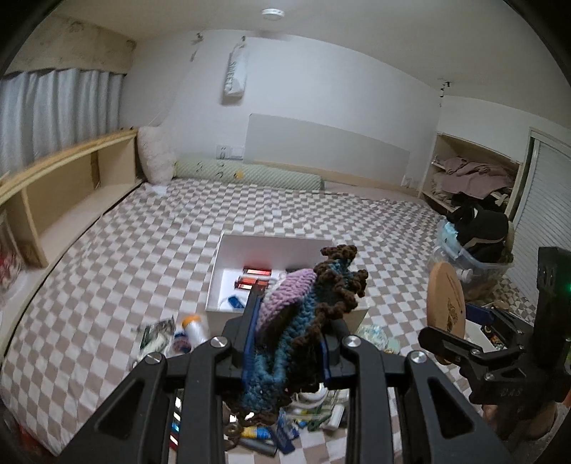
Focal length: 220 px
distance from camera to the spot at 324,94? Answer in a sentence.
The distance from the camera to the spot at 324,94 is 1.092 m.
Guess how far the spot at 277,313 is from the lens. Answer in a sentence.
In camera coordinates, the spot at 277,313 has a depth of 0.094 m.
does the spot at 412,78 exceed 0.8 m in distance from the camera
(Y/N)
Y.
Which of the spot at 470,223 and the spot at 221,134 is at the front, depth-wise? Answer in a sentence.
Between the spot at 470,223 and the spot at 221,134, the one closer to the camera is the spot at 470,223.
So is the spot at 199,316 further from the camera than 1.1 m, would you say? (Y/N)
N.
What depth does the camera see the spot at 294,354 at? Answer in a sentence.
The distance between the lens and the spot at 294,354 is 0.083 m.
